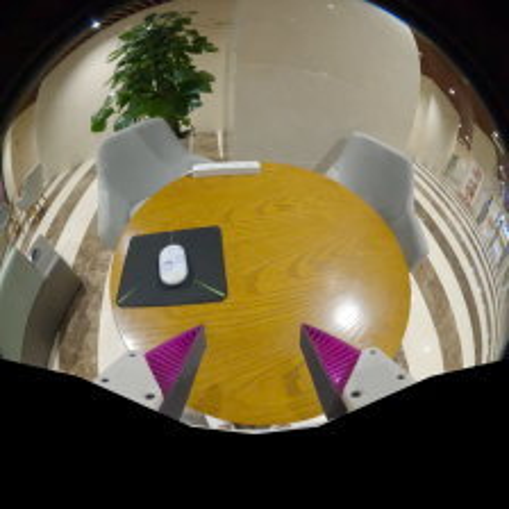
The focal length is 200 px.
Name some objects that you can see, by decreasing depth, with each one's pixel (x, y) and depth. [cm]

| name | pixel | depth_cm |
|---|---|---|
| gray chair | [376, 171] | 98.4 |
| gray chair | [135, 162] | 91.1 |
| white power strip | [232, 167] | 63.5 |
| white computer mouse | [173, 269] | 37.3 |
| black mouse pad | [139, 285] | 37.1 |

